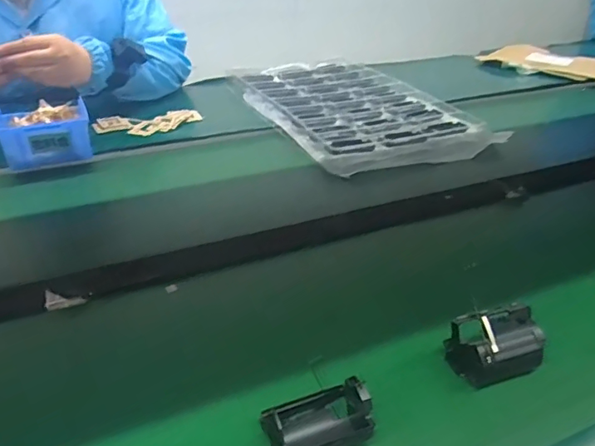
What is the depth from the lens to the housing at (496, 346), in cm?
41.5
